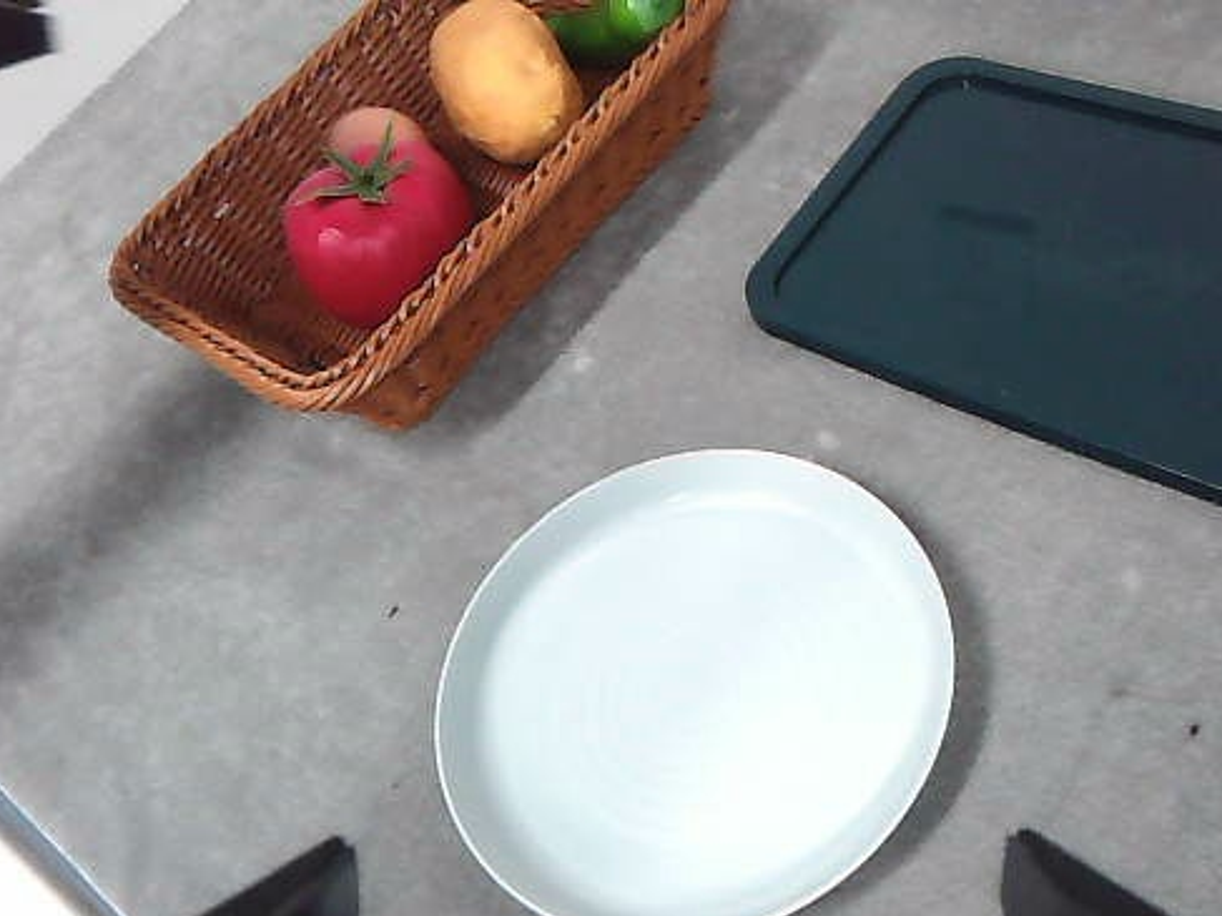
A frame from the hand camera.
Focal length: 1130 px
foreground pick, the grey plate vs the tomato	grey plate
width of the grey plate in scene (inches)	7
